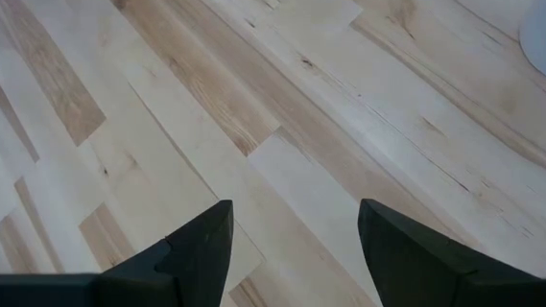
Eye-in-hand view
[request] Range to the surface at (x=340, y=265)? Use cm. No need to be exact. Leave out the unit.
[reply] 26
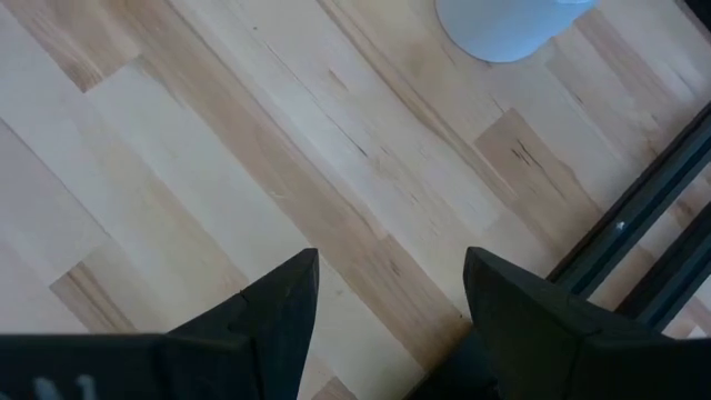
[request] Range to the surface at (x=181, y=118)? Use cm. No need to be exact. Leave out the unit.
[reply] 24
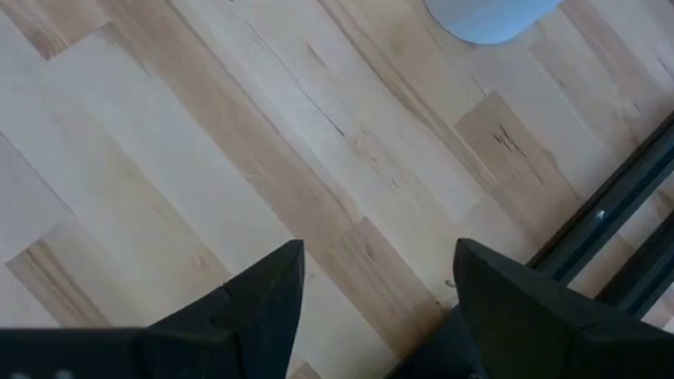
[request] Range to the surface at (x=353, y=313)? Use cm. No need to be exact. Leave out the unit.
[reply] 25
